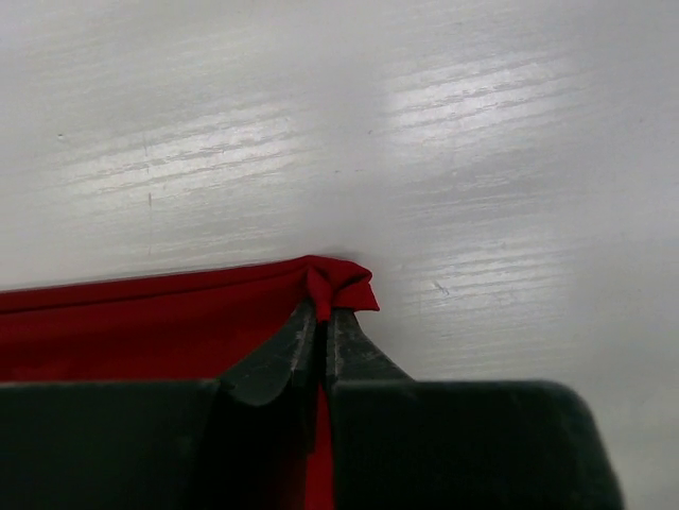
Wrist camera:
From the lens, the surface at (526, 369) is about 15.9 centimeters away.
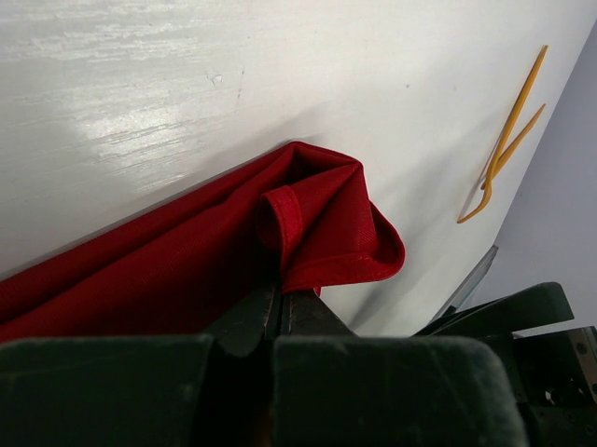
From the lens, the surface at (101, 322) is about 8.6 centimeters away.
